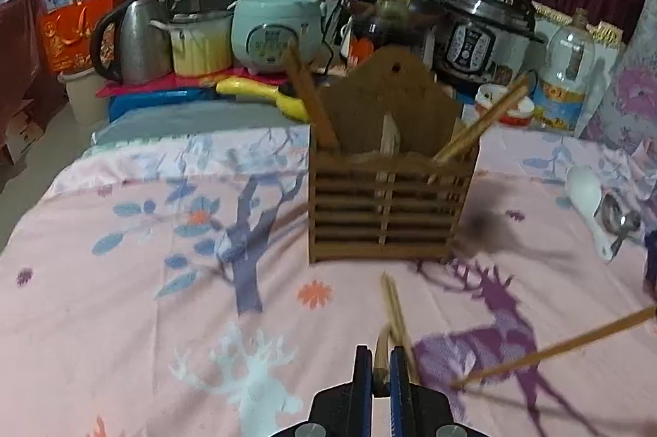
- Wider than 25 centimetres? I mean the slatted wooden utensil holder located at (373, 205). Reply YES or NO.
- NO
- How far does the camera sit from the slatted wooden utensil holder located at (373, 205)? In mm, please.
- 348 millimetres
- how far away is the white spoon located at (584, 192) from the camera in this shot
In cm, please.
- 53.5 centimetres
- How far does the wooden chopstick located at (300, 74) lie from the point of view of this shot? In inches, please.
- 9.1 inches
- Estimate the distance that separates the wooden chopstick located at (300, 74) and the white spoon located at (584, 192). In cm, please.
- 47.5 centimetres
